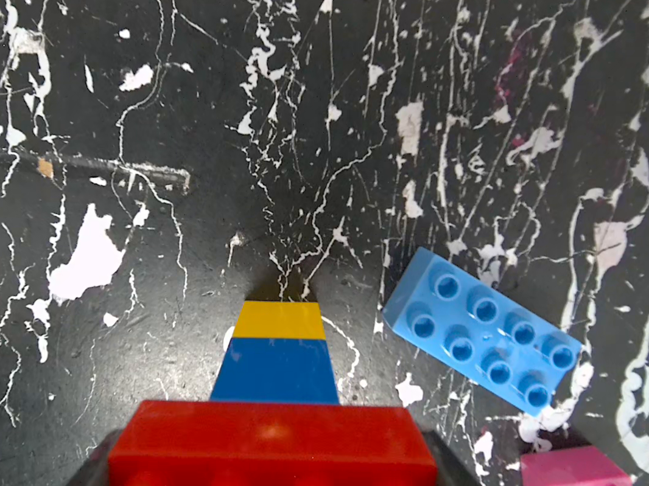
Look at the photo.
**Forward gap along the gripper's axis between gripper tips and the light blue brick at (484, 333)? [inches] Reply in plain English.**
Ignoring sideways offset, the light blue brick at (484, 333) is ahead of the fingertips along the approach axis by 2.3 in.

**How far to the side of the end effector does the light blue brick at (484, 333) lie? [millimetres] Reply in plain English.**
To be in line with the light blue brick at (484, 333), the fingertips should slide 77 mm right.

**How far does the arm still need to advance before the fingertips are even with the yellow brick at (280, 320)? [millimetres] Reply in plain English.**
Along where the gripper points, the separation between its tips and the yellow brick at (280, 320) is 58 mm.

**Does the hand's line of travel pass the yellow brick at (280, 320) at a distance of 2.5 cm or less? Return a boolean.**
True

